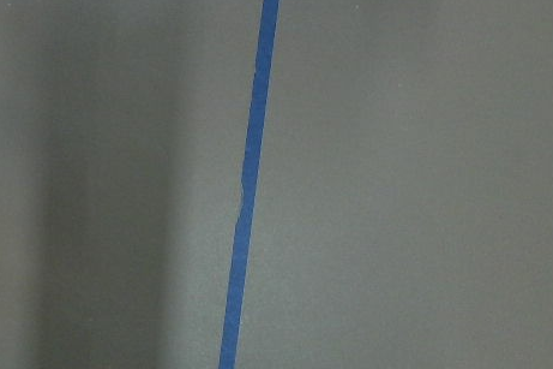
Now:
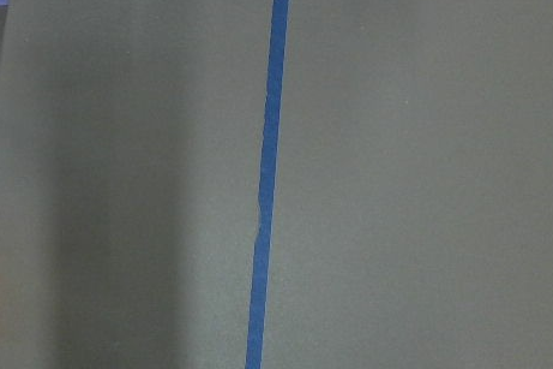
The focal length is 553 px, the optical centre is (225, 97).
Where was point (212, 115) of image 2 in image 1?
[198, 91]
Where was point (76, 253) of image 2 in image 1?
[52, 226]
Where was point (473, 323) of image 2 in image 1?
[456, 316]
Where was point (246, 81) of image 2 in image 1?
[235, 57]
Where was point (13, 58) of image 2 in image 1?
out of view
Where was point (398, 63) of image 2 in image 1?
[393, 45]
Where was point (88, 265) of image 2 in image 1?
[63, 239]
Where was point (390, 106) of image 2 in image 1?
[382, 90]
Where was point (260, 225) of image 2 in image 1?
[243, 206]
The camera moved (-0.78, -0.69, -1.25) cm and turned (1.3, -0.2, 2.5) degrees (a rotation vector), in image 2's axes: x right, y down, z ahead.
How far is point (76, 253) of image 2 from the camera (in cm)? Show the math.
Same point in image 1: (52, 226)
Lens distortion: small
Corrected for the turn = (52, 226) rotated by (-1.3, 0.2, -2.5) degrees = (59, 247)
Shift in x = 59 − 76 = -17 px
Pixels from centre = 59 − 225 = -166 px
Depth = (focal length × move right − pixels from centre × move ahead) ÷ shift = (553 × (-0.78) − (-166) × (-1.25)) ÷ (-17) = (-431.34 − 207.5) ÷ (-17) = -638.84 ÷ (-17) = 37.6 cm
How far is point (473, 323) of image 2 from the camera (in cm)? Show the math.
Same point in image 1: (456, 316)
Lens distortion: small
Corrected for the turn = (456, 316) rotated by (-1.3, 0.2, -2.5) degrees = (470, 321)
Shift in x = 470 − 473 = -3 px, too small to triangulate
Depth by eye ≈ 36.2 cm
